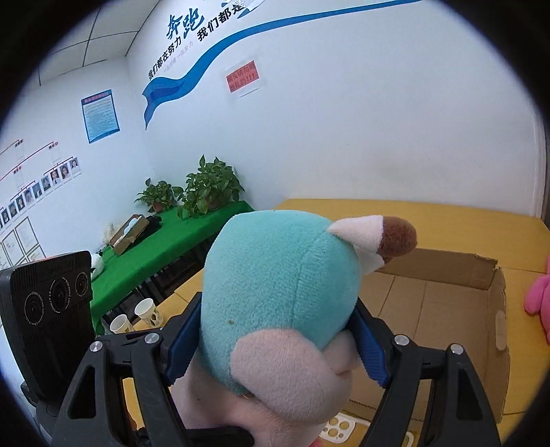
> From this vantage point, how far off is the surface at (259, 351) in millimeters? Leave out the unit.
66
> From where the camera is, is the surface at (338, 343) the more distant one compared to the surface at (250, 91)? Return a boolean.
False
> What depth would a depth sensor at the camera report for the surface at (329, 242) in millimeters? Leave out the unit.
85
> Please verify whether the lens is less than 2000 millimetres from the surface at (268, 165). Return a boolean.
True
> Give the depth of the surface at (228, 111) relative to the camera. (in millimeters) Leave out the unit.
1060
